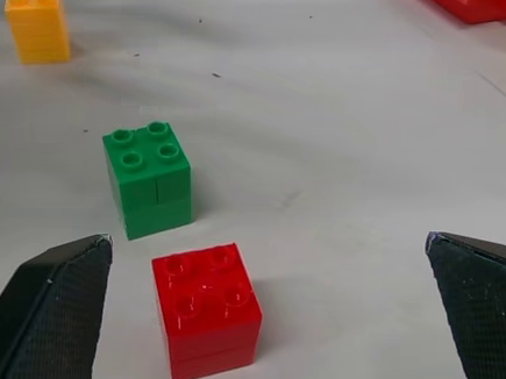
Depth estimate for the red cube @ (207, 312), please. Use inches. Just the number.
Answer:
5.7
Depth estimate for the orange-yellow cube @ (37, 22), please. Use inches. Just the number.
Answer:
10.8
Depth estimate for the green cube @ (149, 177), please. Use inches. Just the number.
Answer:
7.2
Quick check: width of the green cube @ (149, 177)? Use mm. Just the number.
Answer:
32
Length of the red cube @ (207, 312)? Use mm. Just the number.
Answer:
45
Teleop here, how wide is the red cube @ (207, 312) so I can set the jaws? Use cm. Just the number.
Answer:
3.1
